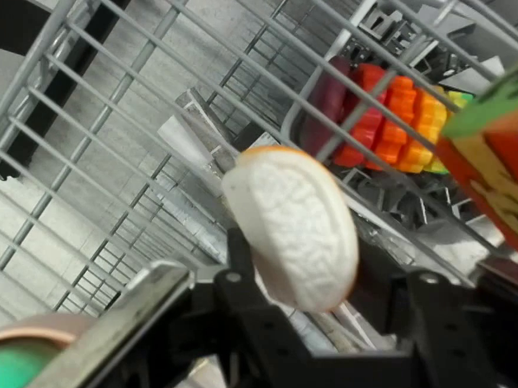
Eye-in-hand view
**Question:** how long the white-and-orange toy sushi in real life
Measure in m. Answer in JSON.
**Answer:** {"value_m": 0.062}

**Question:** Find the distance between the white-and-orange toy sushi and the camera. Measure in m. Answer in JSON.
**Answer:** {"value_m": 0.146}

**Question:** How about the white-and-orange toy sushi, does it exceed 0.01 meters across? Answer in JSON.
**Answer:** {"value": true}

